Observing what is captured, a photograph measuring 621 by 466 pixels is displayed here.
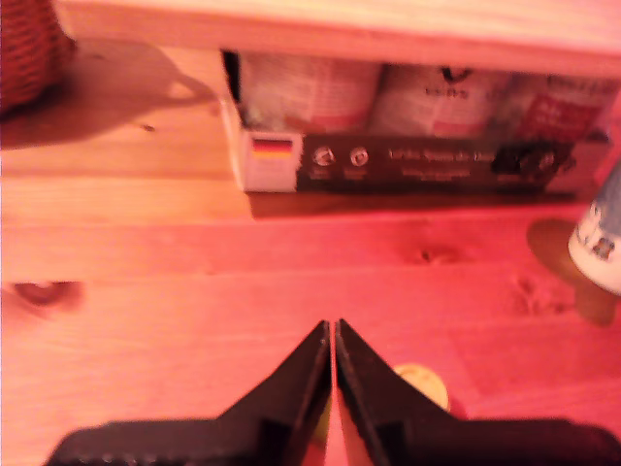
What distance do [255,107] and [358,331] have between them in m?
0.162

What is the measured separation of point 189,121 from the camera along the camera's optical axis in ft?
1.263

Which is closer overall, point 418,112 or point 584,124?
point 418,112

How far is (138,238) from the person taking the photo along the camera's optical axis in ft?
0.906

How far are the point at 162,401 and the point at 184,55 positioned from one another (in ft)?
1.293

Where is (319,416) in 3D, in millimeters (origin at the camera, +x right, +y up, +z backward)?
(0, -41, -102)

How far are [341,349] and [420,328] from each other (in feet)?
0.532

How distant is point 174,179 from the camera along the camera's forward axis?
32.5 cm

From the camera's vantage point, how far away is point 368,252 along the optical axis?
11.88 inches

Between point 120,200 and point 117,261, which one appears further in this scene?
point 120,200

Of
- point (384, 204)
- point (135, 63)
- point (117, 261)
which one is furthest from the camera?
point (135, 63)

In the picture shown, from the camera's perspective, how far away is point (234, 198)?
320 millimetres

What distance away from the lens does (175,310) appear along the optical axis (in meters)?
0.242

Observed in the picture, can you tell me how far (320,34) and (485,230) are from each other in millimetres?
204

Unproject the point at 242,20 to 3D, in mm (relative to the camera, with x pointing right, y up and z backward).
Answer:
(-36, 101, -201)

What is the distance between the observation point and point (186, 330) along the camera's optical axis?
0.767 feet

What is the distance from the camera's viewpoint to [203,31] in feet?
0.658

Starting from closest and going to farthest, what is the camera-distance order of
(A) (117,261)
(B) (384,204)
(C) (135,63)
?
1. (A) (117,261)
2. (B) (384,204)
3. (C) (135,63)

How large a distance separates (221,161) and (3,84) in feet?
0.531

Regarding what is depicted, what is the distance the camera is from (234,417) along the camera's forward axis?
0.078 meters

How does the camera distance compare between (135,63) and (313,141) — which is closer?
(313,141)

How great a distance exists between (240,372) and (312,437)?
0.135 m

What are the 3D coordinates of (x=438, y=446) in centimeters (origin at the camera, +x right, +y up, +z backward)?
(1.4, -2.5, -5.3)
